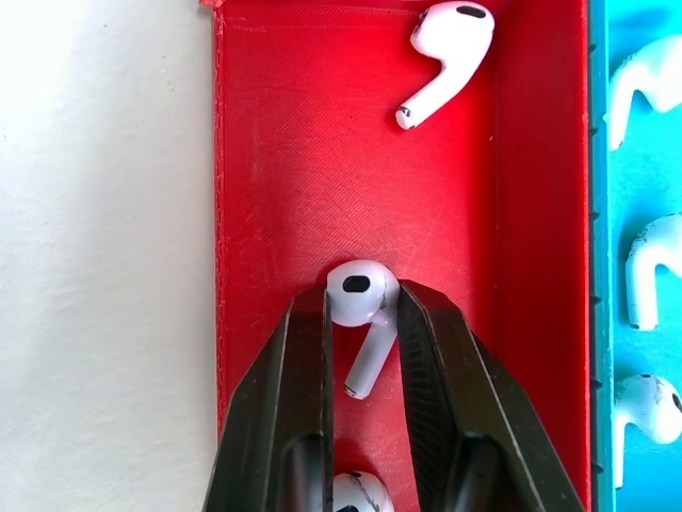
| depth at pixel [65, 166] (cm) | 11.0 |
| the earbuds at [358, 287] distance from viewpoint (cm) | 10.1 |
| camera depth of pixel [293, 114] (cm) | 11.2 |
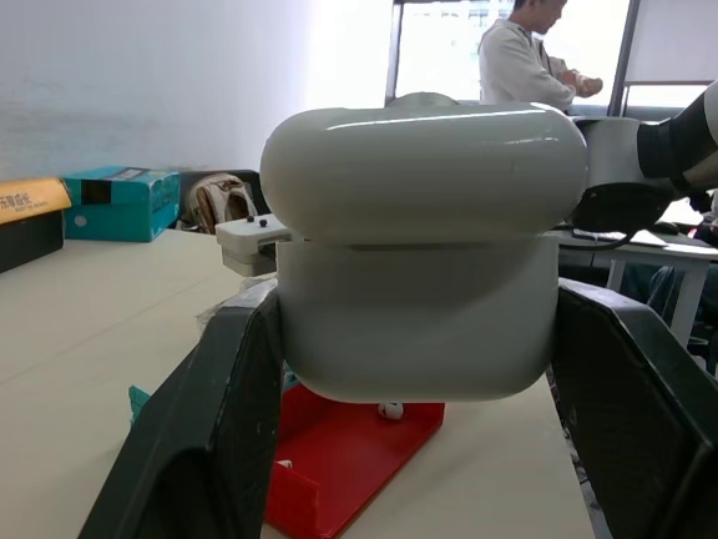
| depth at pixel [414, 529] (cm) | 25.6 |
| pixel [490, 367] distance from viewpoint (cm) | 8.5 |
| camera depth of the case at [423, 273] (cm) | 8.4 |
